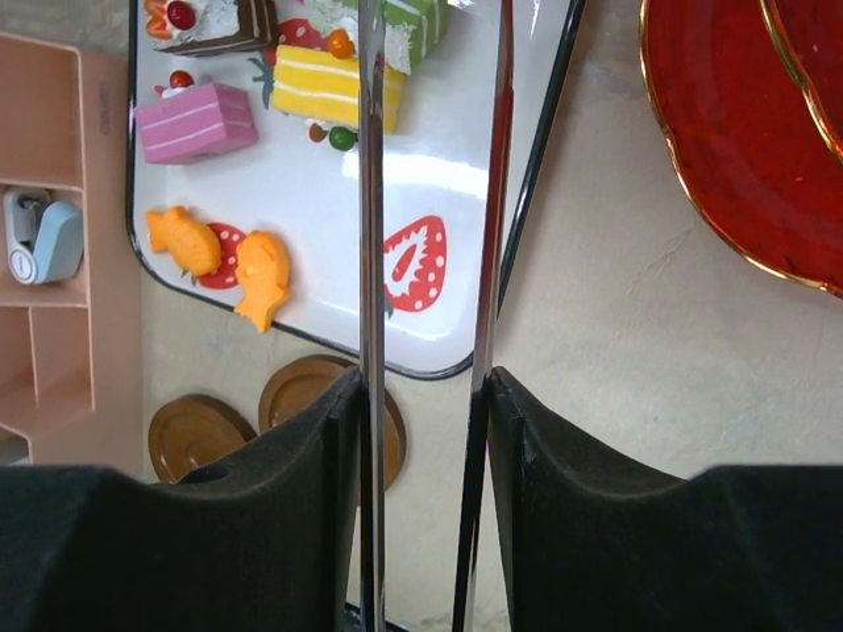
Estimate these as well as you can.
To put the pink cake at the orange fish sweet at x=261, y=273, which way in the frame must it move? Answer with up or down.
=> down
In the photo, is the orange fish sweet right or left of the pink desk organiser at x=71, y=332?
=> right
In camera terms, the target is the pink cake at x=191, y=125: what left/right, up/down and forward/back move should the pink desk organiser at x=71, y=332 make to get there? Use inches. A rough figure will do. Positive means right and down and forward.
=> (5, -5, -3)
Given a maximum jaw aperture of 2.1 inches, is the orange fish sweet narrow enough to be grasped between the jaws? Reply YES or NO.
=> YES
